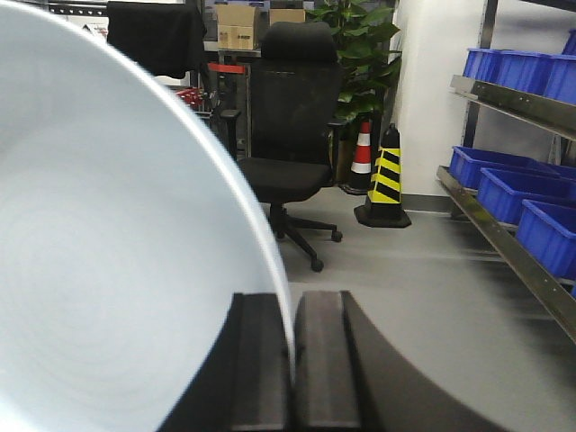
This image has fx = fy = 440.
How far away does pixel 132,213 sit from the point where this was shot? 0.15 meters.
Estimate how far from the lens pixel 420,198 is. 2.94 meters.
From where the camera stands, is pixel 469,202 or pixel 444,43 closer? Pixel 469,202.
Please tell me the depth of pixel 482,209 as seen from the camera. 2.07 meters.
